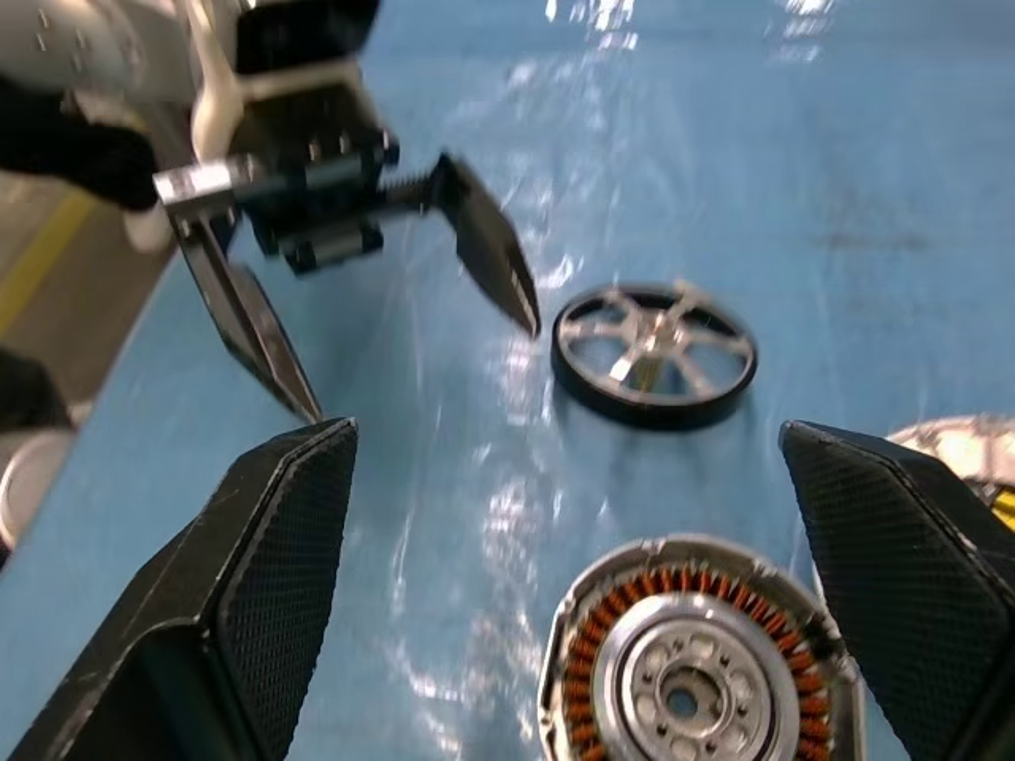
Is the breadth of the spoked rotor @ (651, 355) smaller than 20 centimetres? Return a boolean.
True
What depth would a depth sensor at the camera report for the spoked rotor @ (651, 355)? Tell me briefly.
25.8 centimetres or so.
